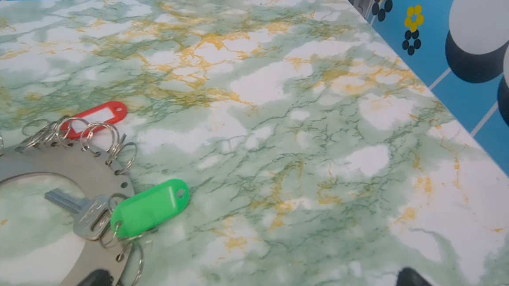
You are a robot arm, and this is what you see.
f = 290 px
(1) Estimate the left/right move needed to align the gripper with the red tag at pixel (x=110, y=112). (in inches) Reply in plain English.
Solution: Roughly 4.5 inches to the left for the red tag at pixel (x=110, y=112).
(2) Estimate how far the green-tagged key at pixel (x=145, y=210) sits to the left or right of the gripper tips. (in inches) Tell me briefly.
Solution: Around 2.4 inches to the left.
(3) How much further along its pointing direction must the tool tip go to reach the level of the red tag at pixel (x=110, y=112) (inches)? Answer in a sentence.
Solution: The red tag at pixel (x=110, y=112) is 6.2 inches ahead.
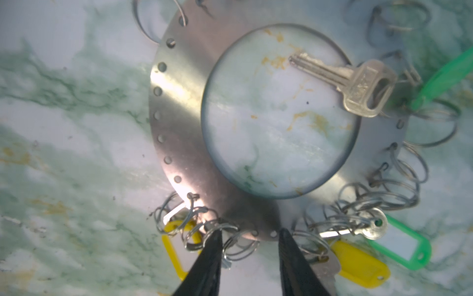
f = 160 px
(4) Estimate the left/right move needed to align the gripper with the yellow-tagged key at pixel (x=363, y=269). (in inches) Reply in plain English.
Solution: Roughly 3.0 inches to the right for the yellow-tagged key at pixel (x=363, y=269).
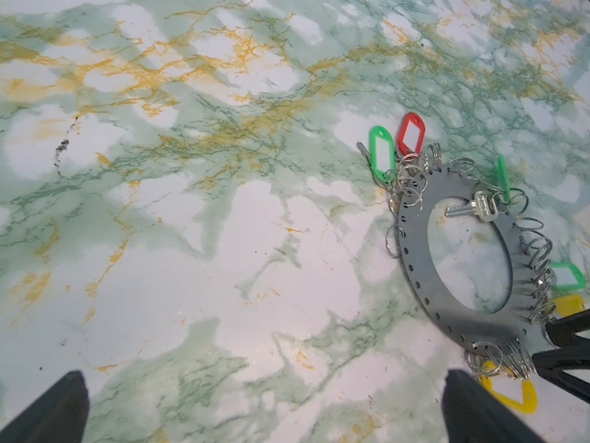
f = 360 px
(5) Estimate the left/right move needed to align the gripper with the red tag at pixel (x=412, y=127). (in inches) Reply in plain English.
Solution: Roughly 5.3 inches to the right for the red tag at pixel (x=412, y=127).
